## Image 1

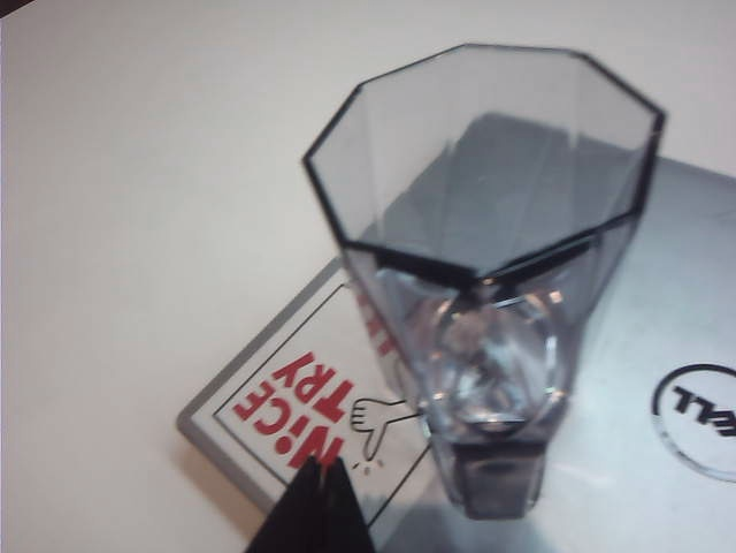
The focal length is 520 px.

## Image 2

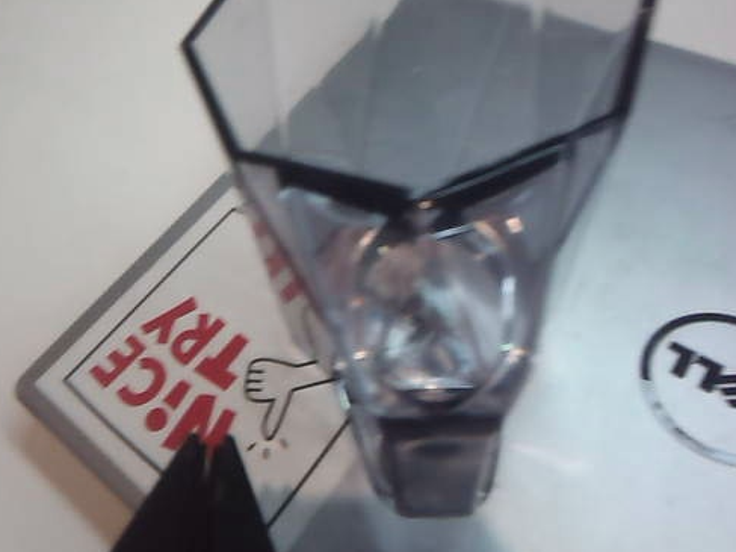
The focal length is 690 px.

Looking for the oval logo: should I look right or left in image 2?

right

